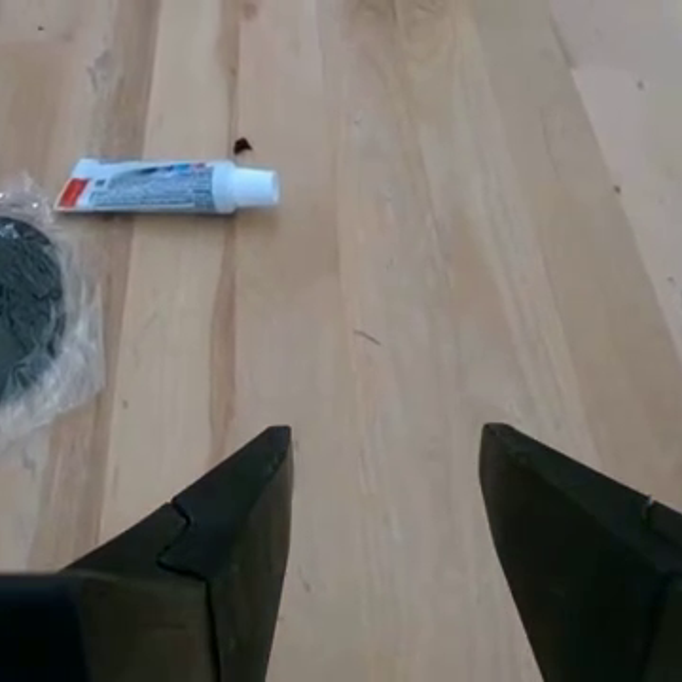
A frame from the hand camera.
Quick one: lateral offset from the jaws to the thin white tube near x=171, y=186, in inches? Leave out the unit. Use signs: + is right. -3.2
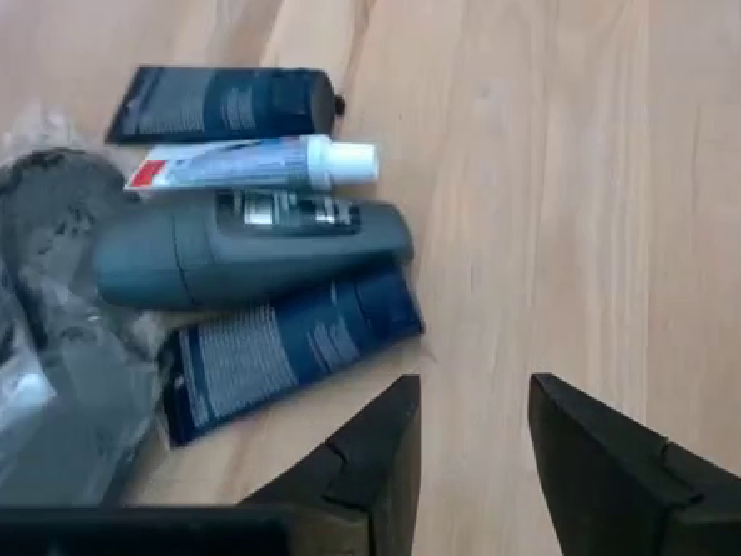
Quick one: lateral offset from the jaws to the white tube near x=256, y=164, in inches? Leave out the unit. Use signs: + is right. -3.1
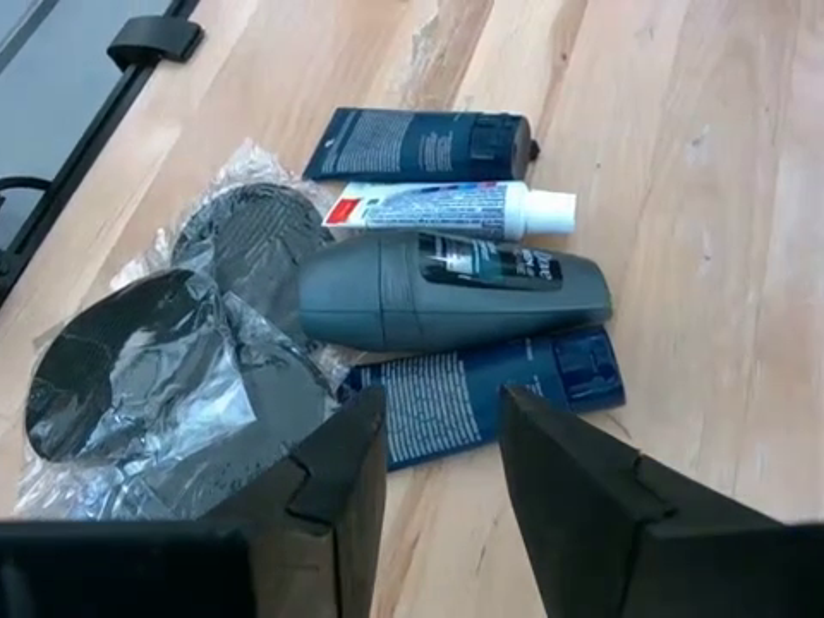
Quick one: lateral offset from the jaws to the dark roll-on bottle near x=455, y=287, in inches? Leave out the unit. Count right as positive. 0.5
